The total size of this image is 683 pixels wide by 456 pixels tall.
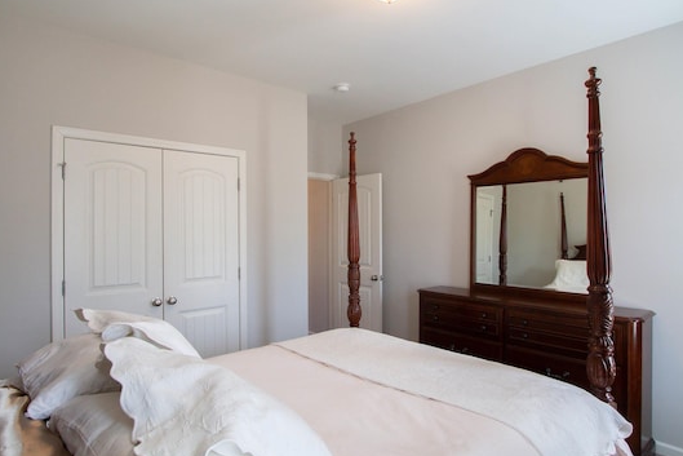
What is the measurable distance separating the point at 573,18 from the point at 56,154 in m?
3.29

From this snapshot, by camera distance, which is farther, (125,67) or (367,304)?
(367,304)

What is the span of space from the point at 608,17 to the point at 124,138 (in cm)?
318

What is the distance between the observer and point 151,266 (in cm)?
278

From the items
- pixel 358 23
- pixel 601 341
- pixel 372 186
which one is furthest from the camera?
pixel 372 186

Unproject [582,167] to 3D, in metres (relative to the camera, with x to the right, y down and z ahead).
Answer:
(1.72, -0.43, 2.80)

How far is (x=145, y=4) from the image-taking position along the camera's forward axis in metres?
2.21

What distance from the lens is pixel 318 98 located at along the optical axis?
379 cm

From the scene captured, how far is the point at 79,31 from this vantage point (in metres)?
2.51

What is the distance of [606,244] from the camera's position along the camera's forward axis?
165 centimetres

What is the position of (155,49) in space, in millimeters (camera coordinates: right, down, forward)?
(-1317, -1261, 2767)

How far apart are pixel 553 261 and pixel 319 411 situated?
2.34m

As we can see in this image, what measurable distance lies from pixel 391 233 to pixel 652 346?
7.54 feet

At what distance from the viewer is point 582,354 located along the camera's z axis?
248cm

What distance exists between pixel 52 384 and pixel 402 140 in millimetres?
3524

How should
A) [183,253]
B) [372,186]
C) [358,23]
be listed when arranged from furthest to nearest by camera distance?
[372,186], [183,253], [358,23]

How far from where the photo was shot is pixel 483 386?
1554 millimetres

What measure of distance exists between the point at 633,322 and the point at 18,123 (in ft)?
12.5

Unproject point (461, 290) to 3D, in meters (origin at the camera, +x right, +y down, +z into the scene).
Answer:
(1.05, 0.54, 3.44)

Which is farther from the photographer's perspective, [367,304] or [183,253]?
[367,304]

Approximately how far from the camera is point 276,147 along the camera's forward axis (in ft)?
11.4

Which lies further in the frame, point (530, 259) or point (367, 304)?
point (367, 304)

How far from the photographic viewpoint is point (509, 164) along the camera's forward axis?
3.20 meters
